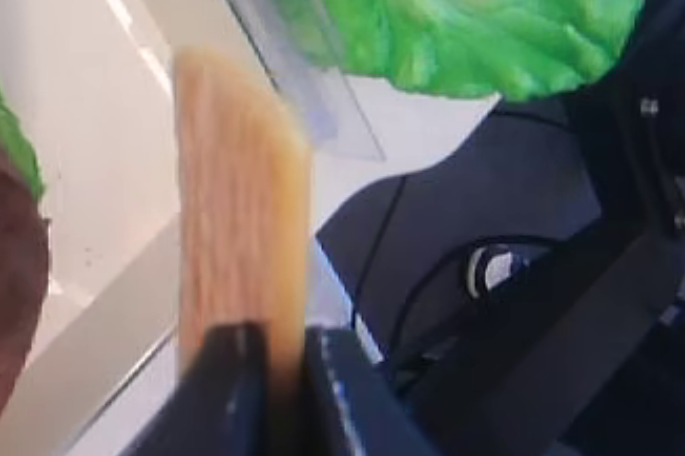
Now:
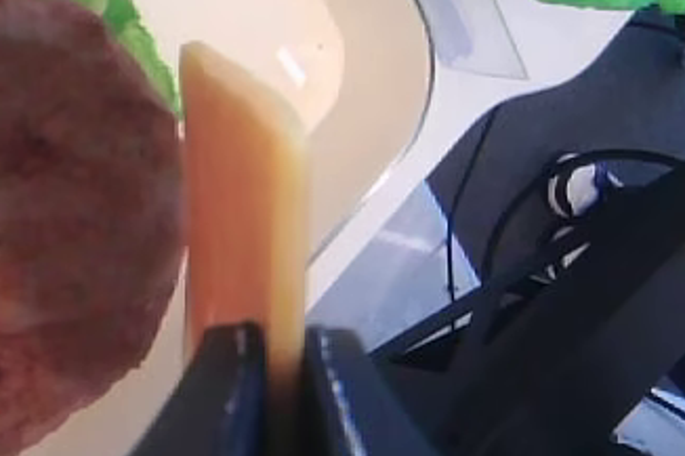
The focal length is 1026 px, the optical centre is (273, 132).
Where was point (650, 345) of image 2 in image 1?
[531, 420]
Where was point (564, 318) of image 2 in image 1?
[450, 394]
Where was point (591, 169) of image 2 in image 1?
[507, 256]
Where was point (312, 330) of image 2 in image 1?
on the gripper
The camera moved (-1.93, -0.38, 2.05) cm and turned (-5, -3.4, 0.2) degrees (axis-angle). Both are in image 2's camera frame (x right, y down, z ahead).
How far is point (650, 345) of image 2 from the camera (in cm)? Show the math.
In image 1: (531, 420)
Lens distortion: small
Corrected for the turn = (531, 420) rotated by (5, 3.4, -0.2) degrees = (592, 328)
Shift in x = 592 - 650 = -58 px
Pixels from centre = 592 - 273 = 319 px
Depth = (focal length · move right - pixels from centre · move ahead) / shift = (1026 · (-1.93) - 319 · 2.05) / (-58) = (-1980.18 - 653.95) / (-58) = -2634.13 / (-58) = 45.4 cm
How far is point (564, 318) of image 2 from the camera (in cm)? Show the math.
In image 1: (450, 394)
Lens distortion: small
Corrected for the turn = (450, 394) rotated by (5, 3.4, -0.2) degrees = (510, 302)
Shift in x = 510 - 564 = -54 px
Pixels from centre = 510 - 273 = 237 px
Depth = (focal length · move right - pixels from centre · move ahead) / shift = (1026 · (-1.93) - 237 · 2.05) / (-54) = (-1980.18 - 485.85) / (-54) = -2466.03 / (-54) = 45.7 cm
